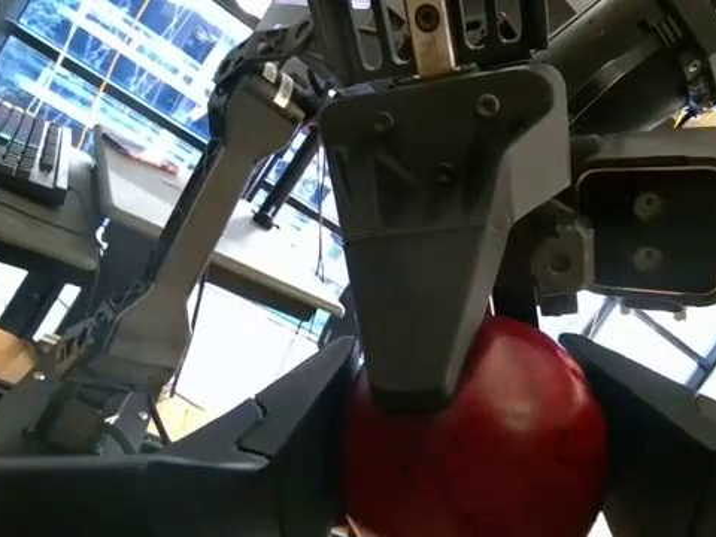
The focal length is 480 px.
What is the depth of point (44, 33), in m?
2.717
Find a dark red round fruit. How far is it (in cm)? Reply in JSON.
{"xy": [488, 469], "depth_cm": 6.9}
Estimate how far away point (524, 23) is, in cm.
12.3
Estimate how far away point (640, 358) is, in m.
4.454
